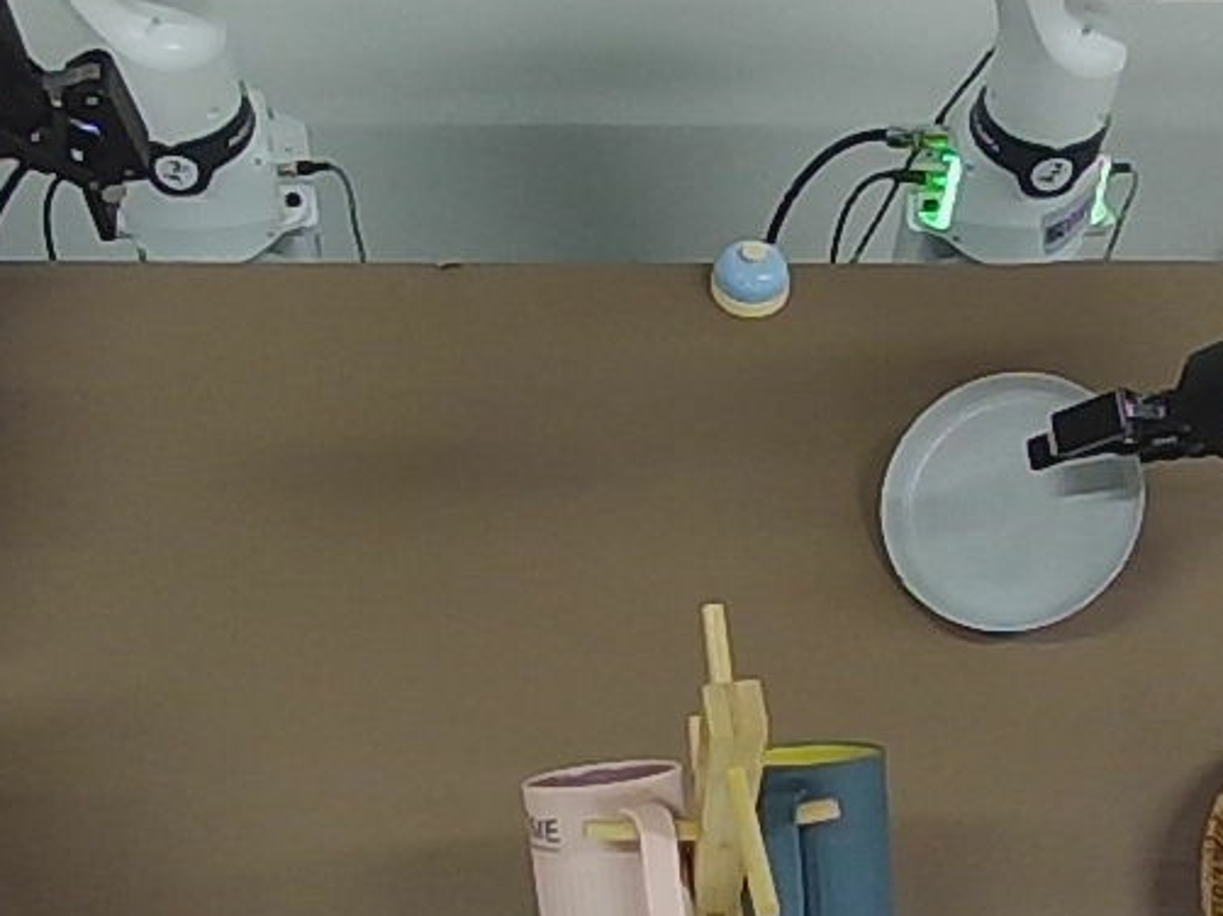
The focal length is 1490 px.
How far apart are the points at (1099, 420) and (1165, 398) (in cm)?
4.1
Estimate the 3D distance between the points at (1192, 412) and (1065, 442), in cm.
7.9
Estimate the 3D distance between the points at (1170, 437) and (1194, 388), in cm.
4.5
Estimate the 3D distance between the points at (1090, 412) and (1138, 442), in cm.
4.4
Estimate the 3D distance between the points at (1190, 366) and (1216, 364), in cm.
2.1
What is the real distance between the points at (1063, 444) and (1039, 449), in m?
0.038
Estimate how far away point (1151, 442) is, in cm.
94.1
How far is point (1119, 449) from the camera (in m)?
0.948
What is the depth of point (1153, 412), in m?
0.920
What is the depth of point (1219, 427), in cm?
89.2
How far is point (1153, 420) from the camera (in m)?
0.922
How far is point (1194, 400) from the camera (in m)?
0.899
